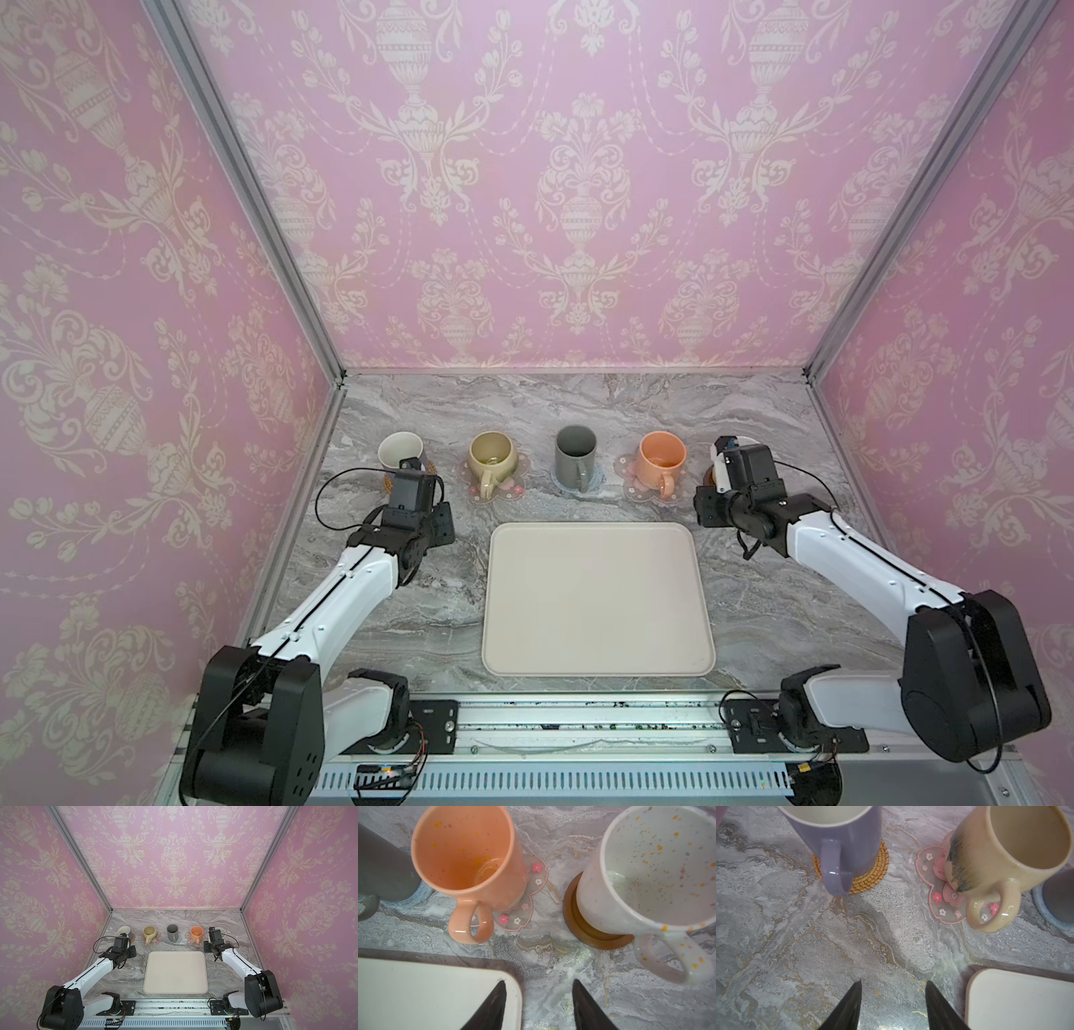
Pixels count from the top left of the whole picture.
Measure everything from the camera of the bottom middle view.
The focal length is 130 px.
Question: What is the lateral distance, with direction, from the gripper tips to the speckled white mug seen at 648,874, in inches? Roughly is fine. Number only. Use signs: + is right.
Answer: +5

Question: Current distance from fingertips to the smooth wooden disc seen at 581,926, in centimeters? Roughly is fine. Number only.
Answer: 10

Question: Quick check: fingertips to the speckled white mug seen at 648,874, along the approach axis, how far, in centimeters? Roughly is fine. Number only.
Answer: 9

